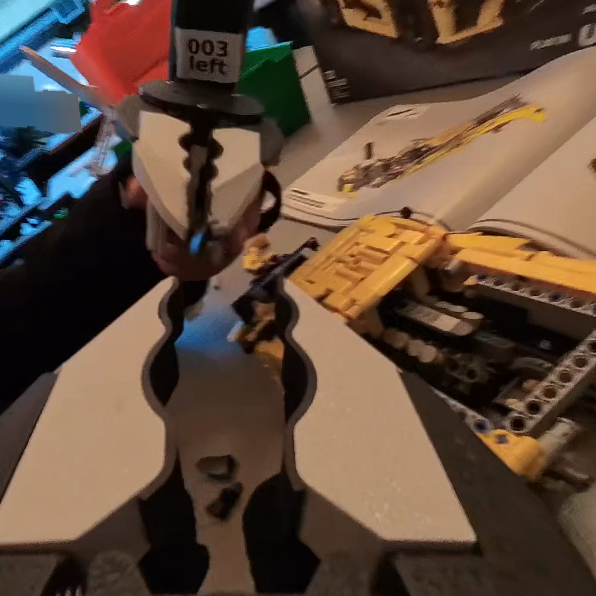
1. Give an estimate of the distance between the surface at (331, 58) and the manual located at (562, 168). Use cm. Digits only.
42.7
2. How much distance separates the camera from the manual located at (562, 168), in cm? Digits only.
27.5
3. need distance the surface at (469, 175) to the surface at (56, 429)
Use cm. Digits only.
30.6
